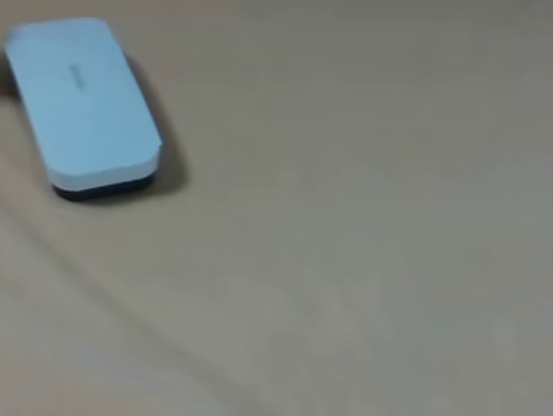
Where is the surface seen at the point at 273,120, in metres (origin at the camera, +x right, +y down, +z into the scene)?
(-0.002, -0.051, 0.568)

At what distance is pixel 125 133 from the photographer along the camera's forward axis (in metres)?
0.514

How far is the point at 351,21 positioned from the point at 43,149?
0.239 metres

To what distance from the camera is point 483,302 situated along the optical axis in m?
0.484

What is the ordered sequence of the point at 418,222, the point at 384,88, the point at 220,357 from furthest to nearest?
the point at 384,88
the point at 418,222
the point at 220,357

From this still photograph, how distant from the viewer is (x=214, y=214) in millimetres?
512

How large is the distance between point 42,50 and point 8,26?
67 millimetres

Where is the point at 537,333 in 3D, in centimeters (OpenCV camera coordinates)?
(12.9, 6.2, 47.2)

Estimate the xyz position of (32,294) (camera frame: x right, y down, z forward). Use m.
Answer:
(-0.114, 0.041, 0.466)

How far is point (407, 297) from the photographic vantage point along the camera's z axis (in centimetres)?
48.2

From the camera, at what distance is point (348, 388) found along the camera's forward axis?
0.442 m

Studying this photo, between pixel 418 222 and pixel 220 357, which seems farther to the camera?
pixel 418 222

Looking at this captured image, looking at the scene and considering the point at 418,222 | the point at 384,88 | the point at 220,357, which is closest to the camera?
the point at 220,357

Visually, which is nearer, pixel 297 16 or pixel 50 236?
pixel 50 236

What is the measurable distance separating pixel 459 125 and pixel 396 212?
88 millimetres

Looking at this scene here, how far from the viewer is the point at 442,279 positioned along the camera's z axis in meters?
0.492

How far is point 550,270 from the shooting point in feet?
1.646

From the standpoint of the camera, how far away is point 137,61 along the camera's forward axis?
59.5 cm

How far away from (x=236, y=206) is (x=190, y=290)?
0.206 ft

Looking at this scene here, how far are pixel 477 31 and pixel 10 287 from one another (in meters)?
0.352

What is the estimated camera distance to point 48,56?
0.551 meters

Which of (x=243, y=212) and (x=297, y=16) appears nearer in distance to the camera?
(x=243, y=212)

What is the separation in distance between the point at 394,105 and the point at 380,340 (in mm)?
178
